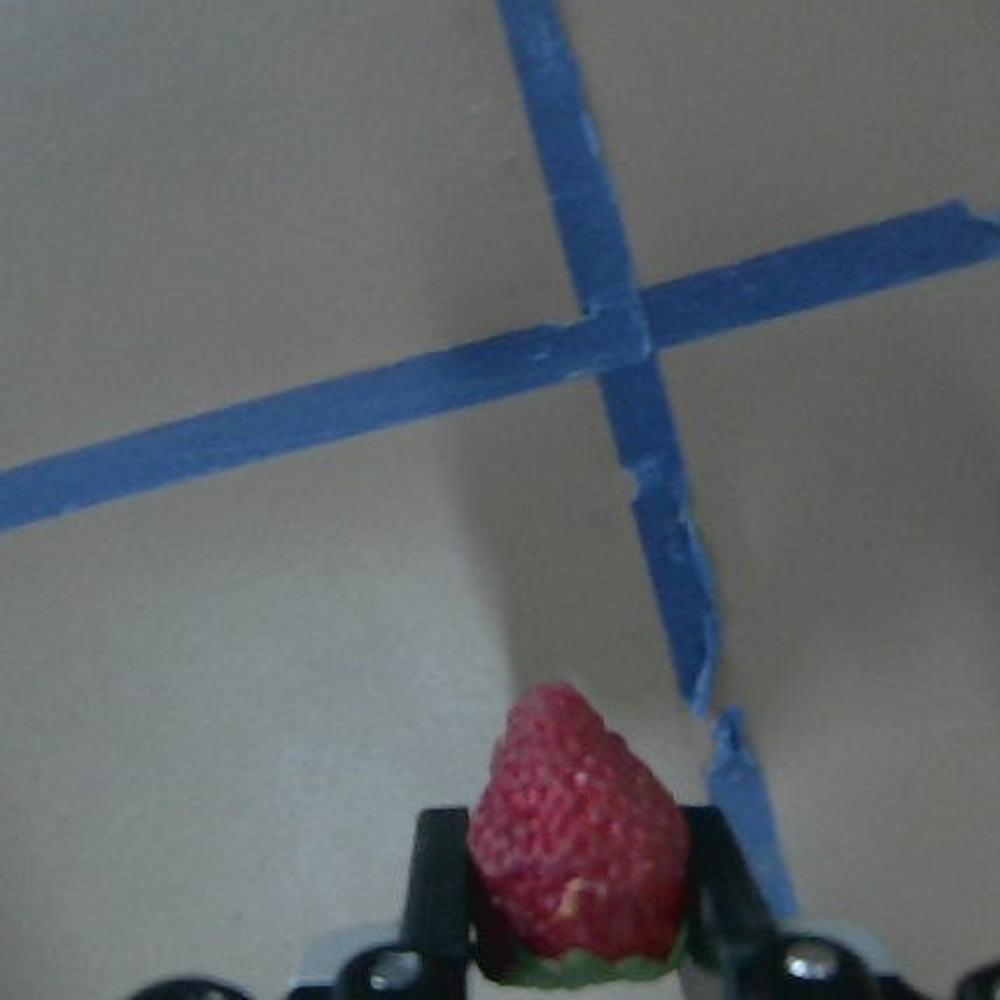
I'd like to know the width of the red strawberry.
That'd be about 2.9 centimeters.

